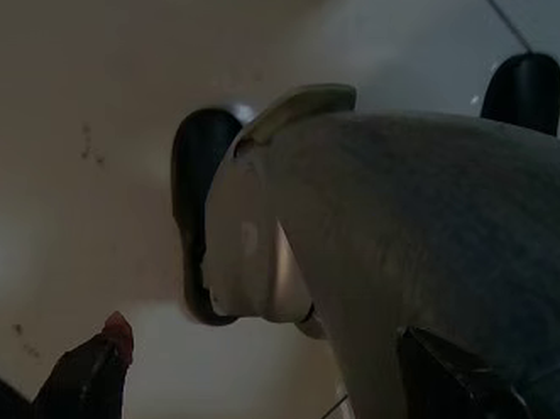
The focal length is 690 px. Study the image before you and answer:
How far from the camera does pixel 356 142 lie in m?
0.199

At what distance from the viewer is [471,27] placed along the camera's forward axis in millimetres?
589

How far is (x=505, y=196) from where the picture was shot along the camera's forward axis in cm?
14.7

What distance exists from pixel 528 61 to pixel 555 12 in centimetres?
4.5

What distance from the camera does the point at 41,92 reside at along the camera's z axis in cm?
54.2

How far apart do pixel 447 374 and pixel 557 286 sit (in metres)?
0.040

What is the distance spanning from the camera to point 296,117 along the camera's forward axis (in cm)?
30.5

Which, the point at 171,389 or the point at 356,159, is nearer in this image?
the point at 356,159

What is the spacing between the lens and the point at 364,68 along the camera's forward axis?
58.2 cm

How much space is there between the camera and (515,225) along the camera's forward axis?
0.454 ft

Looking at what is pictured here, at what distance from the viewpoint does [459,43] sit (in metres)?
0.591

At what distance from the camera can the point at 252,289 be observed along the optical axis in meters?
0.313

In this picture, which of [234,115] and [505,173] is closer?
[505,173]

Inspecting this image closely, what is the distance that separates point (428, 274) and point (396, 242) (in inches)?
0.58

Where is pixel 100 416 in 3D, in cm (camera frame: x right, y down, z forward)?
(-2.4, 2.8, 9.0)

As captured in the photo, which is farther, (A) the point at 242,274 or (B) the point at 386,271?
(A) the point at 242,274

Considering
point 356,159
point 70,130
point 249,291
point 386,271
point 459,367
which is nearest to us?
point 459,367

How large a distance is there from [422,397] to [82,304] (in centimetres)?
51.6

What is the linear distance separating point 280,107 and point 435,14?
0.308m

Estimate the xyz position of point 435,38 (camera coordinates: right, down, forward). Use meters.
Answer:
(0.125, -0.138, 0.586)

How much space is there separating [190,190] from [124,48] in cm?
12.2

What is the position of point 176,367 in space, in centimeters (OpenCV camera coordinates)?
(-9.2, 14.1, 60.2)

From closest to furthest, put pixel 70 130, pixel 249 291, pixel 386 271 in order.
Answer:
pixel 386 271, pixel 249 291, pixel 70 130
